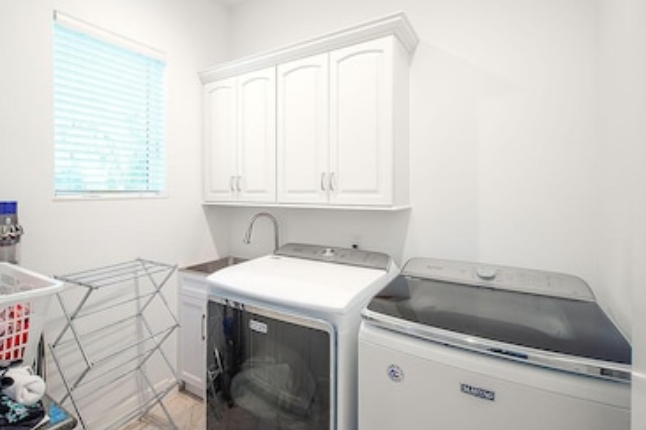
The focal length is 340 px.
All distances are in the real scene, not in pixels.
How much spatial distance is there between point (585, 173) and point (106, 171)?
8.27 feet

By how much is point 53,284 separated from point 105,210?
875 millimetres

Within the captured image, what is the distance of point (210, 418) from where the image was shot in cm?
169

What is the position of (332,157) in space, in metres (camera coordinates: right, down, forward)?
(0.02, -0.34, 1.96)

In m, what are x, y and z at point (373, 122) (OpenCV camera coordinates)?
(0.24, -0.51, 1.85)

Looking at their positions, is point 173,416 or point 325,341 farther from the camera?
point 173,416

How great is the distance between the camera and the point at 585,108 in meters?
1.71

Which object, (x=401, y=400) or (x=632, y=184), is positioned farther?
(x=401, y=400)

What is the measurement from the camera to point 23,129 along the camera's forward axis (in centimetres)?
148

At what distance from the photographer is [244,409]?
156 centimetres

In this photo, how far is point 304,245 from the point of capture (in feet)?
7.42

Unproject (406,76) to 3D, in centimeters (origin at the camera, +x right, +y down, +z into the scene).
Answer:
(46, -83, 202)

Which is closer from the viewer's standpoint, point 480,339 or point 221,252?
point 480,339

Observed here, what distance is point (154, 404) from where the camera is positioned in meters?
2.16

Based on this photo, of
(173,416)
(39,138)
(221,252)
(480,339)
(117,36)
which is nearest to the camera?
(480,339)

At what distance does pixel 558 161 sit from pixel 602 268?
0.52 metres

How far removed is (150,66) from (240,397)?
2.04 metres

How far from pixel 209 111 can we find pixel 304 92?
2.70 ft

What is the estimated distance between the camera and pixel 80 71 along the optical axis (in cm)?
172

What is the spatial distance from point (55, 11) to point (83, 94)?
0.42 metres

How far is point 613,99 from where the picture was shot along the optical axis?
1.43 metres

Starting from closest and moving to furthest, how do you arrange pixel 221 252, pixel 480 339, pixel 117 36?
pixel 480 339
pixel 117 36
pixel 221 252

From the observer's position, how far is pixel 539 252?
185 centimetres
